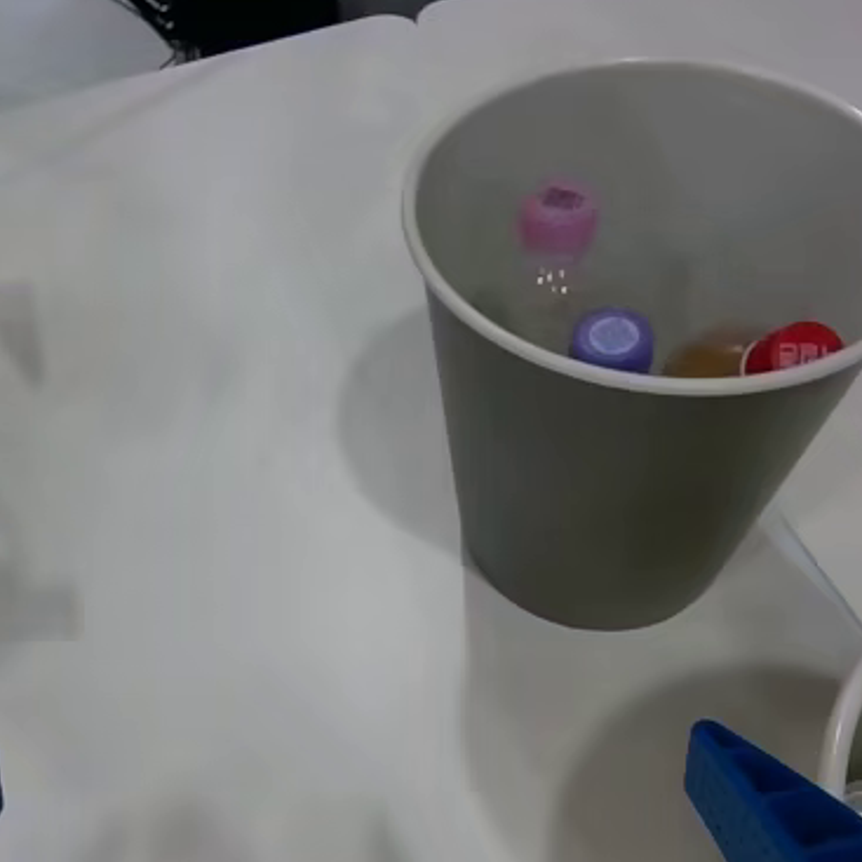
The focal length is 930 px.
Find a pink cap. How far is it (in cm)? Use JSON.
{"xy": [557, 217], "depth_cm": 44.3}
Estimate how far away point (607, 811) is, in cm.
45.3
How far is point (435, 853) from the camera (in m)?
0.448
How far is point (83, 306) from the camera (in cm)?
69.8
